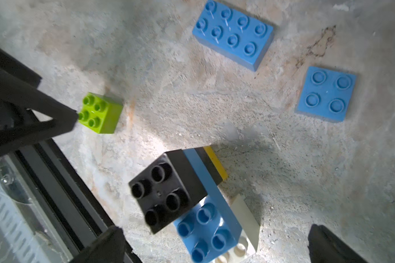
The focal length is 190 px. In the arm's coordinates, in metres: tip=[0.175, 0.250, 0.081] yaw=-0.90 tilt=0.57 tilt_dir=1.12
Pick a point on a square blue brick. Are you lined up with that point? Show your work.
Square blue brick: pixel (326, 93)
Spot straight below the gripper: (222, 219)
Gap right in the picture ≈ 0.066 m
Gap up in the picture ≈ 0.075 m
Picture right, in the arm's axes = (cos(yaw), sin(yaw)) = (cos(-0.90), sin(-0.90)) = (0.622, -0.783)
Picture up, in the arm's axes = (-sin(yaw), cos(yaw)) = (0.783, 0.622)
Move = gap right × picture right + gap up × picture up = 0.066 × (0.622, -0.783) + 0.075 × (0.783, 0.622) = (0.100, -0.005) m
Goal = tip + move = (0.175, 0.250) + (0.100, -0.005) = (0.275, 0.245) m
Length of the move = √(0.100² + (-0.005)²) = 0.100 m
Lined up (within 0.02 m)? 0.100 ≥ 0.02, so no
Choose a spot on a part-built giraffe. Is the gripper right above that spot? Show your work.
Part-built giraffe: pixel (200, 211)
Spot straight below the gripper: (222, 219)
Gap right in the picture ≈ -0.013 m
Gap up in the picture ≈ 0.004 m
Picture right, in the arm's axes = (cos(yaw), sin(yaw)) = (cos(-0.90), sin(-0.90)) = (0.622, -0.783)
Picture up, in the arm's axes = (-sin(yaw), cos(yaw)) = (0.783, 0.622)
Move = gap right × picture right + gap up × picture up = -0.013 × (0.622, -0.783) + 0.004 × (0.783, 0.622) = (-0.005, 0.013) m
Goal = tip + move = (0.175, 0.250) + (-0.005, 0.013) = (0.170, 0.263) m
Length of the move = √((-0.005)² + 0.013²) = 0.014 m
Lined up (within 0.02 m)? 0.014 < 0.02, so yes
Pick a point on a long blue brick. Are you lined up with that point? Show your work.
Long blue brick: pixel (234, 33)
Spot straight below the gripper: (222, 219)
Gap right in the picture ≈ 0.000 m
Gap up in the picture ≈ 0.122 m
Picture right, in the arm's axes = (cos(yaw), sin(yaw)) = (cos(-0.90), sin(-0.90)) = (0.622, -0.783)
Picture up, in the arm's axes = (-sin(yaw), cos(yaw)) = (0.783, 0.622)
Move = gap right × picture right + gap up × picture up = 0.000 × (0.622, -0.783) + 0.122 × (0.783, 0.622) = (0.096, 0.076) m
Goal = tip + move = (0.175, 0.250) + (0.096, 0.076) = (0.271, 0.326) m
Length of the move = √(0.096² + 0.076²) = 0.122 m
Lined up (within 0.02 m)? 0.122 ≥ 0.02, so no
